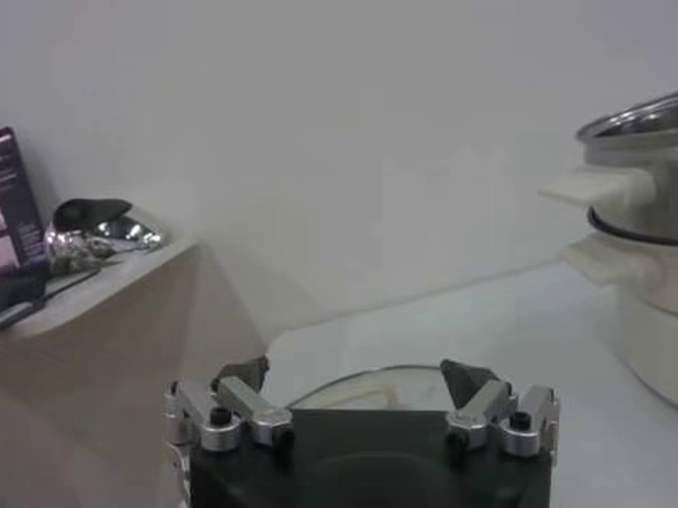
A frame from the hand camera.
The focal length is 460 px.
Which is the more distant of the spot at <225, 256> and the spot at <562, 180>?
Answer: The spot at <225, 256>.
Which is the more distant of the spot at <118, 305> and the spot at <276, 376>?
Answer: The spot at <118, 305>.
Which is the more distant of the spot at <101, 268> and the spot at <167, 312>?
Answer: The spot at <167, 312>.
